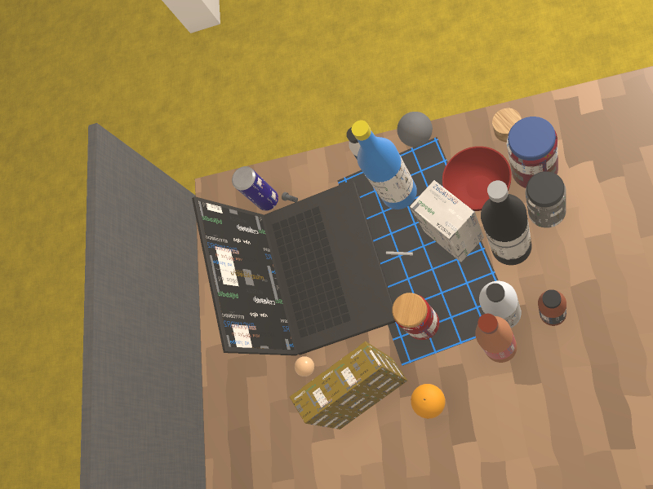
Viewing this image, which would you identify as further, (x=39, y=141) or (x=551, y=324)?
(x=39, y=141)

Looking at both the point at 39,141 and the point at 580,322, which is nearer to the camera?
the point at 580,322

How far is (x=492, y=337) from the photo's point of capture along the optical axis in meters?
1.103

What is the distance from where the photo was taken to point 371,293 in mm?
1377

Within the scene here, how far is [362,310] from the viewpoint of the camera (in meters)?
1.373

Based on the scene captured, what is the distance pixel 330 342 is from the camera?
1.375 meters

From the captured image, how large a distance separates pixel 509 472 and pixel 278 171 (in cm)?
78.8

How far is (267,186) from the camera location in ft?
4.812

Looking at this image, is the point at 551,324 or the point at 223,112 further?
the point at 223,112

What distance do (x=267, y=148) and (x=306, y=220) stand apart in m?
1.251

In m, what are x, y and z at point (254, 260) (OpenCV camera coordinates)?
(-0.149, 0.033, 1.414)

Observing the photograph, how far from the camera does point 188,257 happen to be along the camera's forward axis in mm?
1622

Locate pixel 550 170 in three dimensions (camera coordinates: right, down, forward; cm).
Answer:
(41.8, -13.8, 127.9)

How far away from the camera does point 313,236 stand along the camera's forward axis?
4.774 feet

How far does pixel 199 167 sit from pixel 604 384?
6.282 ft

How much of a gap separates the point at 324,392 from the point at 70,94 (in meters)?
2.432

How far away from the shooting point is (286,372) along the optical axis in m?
1.399
